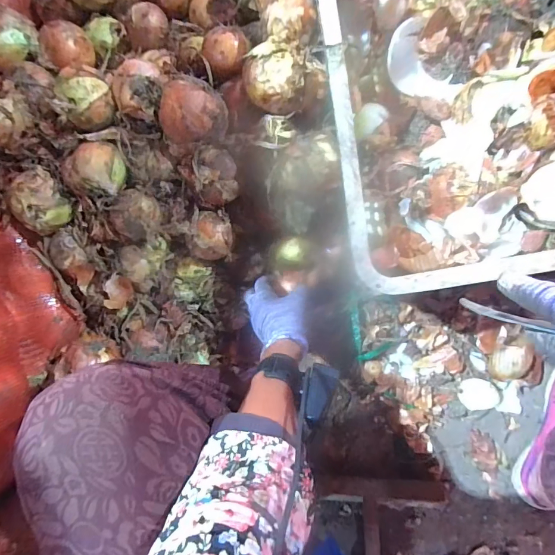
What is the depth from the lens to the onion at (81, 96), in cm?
50.1
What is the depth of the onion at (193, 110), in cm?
49.8
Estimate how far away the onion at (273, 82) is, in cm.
48.9
